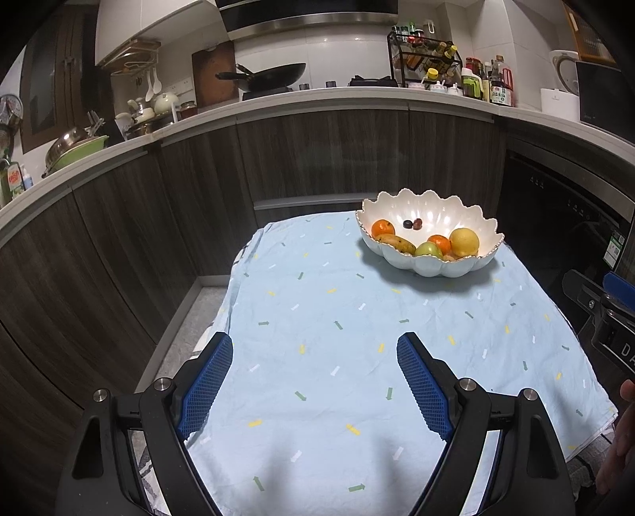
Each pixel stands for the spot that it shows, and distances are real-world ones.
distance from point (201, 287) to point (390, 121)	44 inches
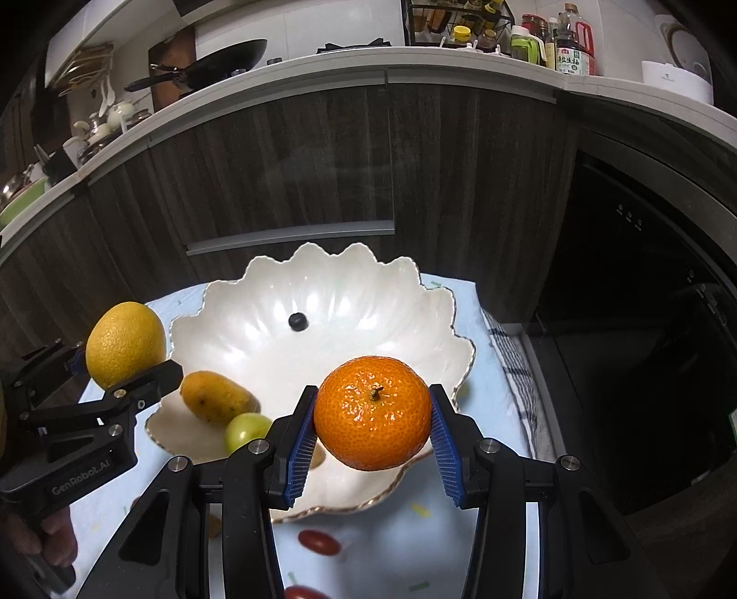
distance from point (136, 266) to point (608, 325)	50 inches
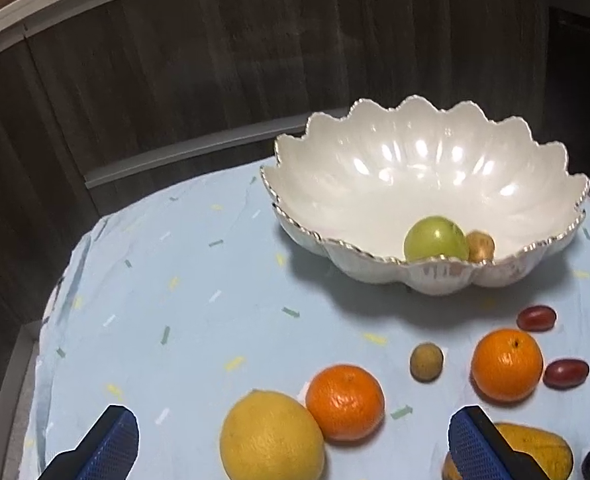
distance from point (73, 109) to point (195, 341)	23 inches
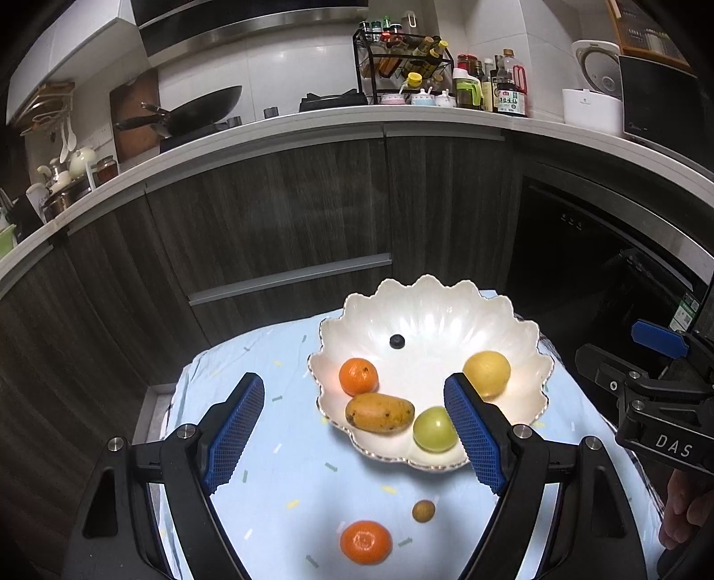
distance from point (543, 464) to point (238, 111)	48 inches
